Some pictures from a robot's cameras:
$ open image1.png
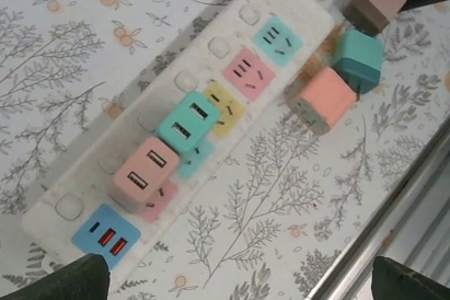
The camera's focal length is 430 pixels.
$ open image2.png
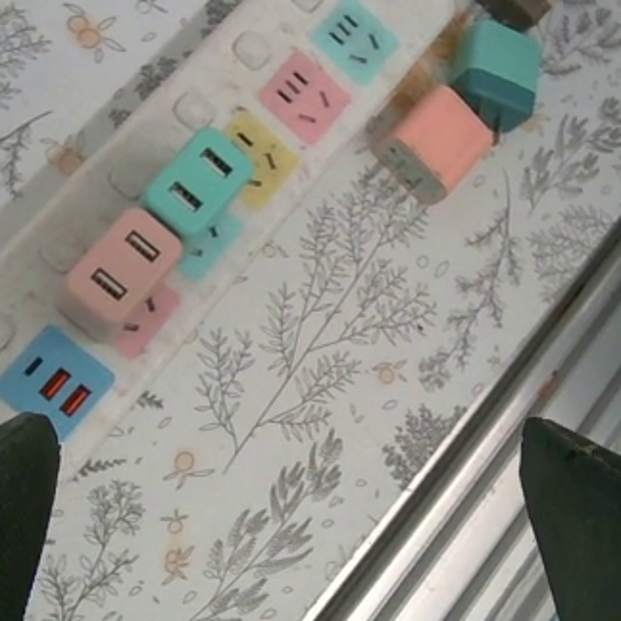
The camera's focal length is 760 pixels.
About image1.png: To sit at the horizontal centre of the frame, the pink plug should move left.
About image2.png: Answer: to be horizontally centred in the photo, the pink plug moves left.
